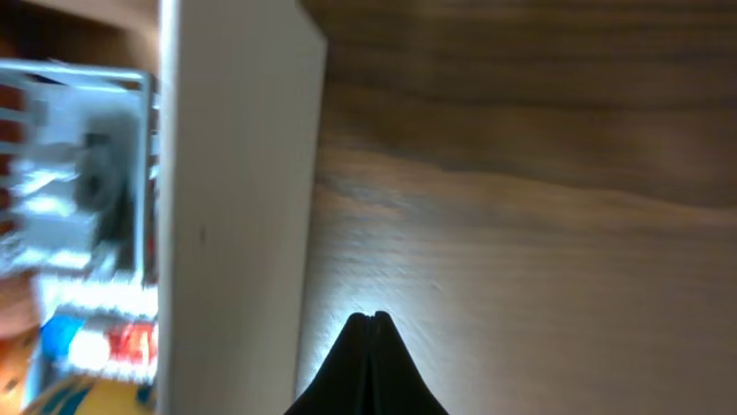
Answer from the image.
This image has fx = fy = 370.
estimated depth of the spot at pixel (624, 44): 5.3 inches
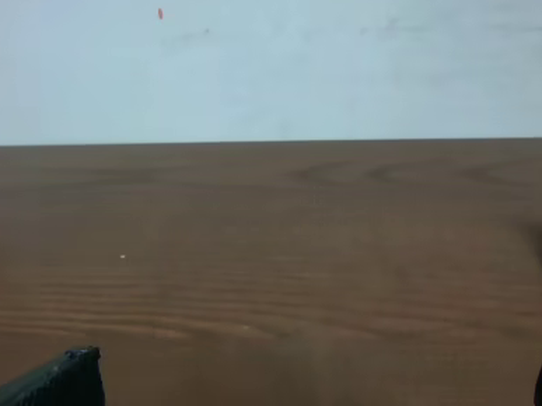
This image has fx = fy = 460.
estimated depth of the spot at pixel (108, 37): 22.5 inches
